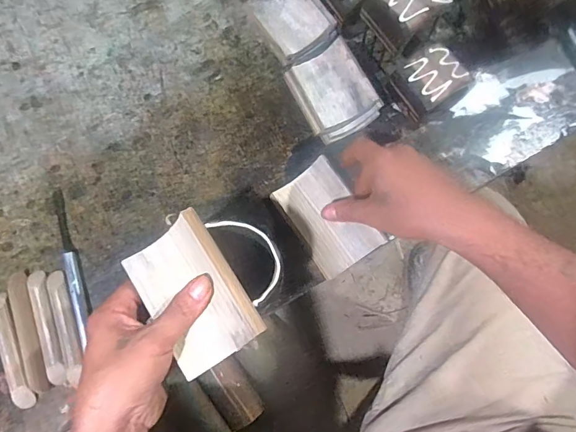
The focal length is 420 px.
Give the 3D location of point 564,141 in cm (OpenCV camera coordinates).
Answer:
(62.0, -16.7, 94.6)

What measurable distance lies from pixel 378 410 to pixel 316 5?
49.5 centimetres

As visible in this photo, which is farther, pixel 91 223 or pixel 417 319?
pixel 417 319

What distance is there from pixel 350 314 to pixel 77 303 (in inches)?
26.12

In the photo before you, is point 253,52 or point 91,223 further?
point 253,52

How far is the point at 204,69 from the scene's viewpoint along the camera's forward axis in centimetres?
51.8

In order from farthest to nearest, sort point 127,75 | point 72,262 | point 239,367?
point 239,367
point 127,75
point 72,262

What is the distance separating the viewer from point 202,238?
331mm

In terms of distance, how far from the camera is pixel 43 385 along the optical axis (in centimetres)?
41.4

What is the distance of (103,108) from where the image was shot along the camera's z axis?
0.50 meters

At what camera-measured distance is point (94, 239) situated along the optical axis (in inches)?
17.97

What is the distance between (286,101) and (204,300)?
0.904 ft

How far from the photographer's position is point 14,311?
429mm

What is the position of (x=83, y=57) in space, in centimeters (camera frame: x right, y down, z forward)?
(-25.1, -19.5, 52.0)

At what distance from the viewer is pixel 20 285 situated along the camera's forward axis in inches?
17.20

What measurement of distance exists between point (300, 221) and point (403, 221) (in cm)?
12.8

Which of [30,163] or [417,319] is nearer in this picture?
[30,163]

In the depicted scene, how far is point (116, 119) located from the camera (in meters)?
0.50

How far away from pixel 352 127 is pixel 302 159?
67 mm

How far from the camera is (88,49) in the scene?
0.52 meters

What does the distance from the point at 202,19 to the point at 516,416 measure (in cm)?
58.1

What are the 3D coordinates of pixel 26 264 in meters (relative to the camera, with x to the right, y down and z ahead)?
(-0.276, 0.051, 0.446)

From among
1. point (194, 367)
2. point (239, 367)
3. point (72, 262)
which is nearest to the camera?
point (194, 367)
